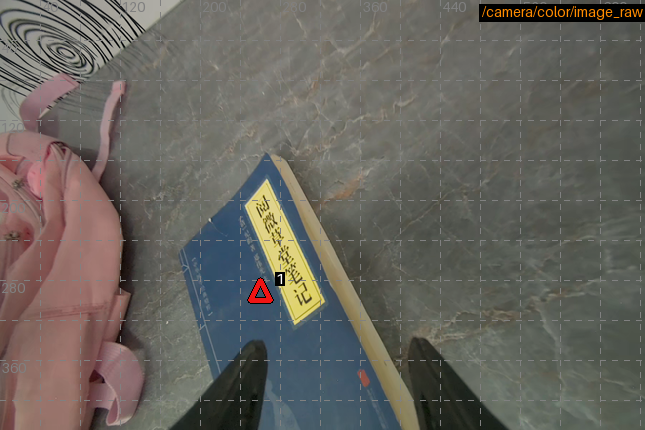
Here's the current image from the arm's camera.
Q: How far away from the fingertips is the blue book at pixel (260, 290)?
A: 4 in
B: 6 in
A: A
